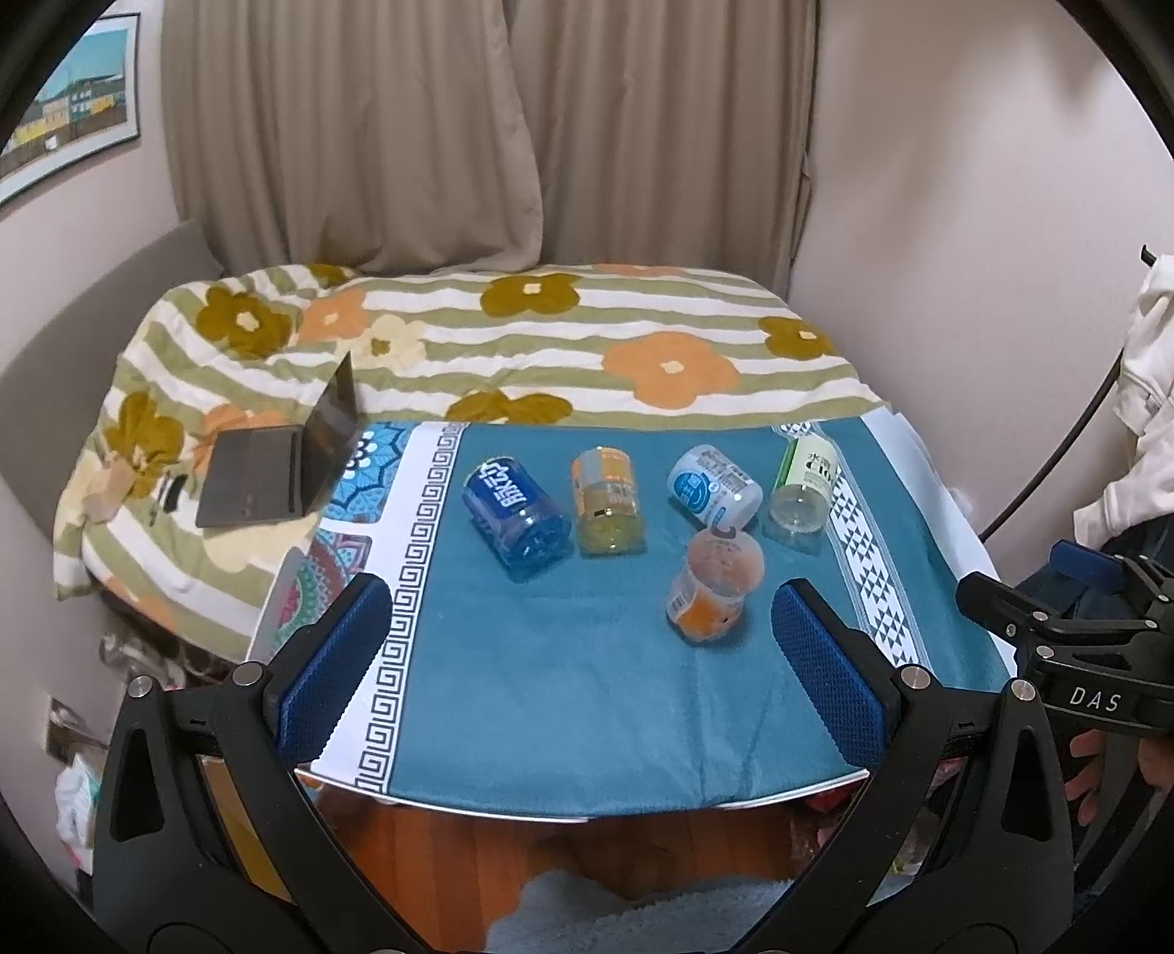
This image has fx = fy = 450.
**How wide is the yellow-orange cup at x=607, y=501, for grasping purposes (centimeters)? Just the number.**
5.3

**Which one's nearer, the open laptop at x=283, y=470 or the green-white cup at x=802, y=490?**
green-white cup

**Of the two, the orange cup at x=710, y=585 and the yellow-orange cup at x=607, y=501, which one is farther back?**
yellow-orange cup

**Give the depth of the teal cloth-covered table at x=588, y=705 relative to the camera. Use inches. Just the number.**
11.8

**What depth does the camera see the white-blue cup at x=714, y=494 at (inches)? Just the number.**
15.4

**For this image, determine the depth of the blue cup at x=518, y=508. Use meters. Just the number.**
0.361

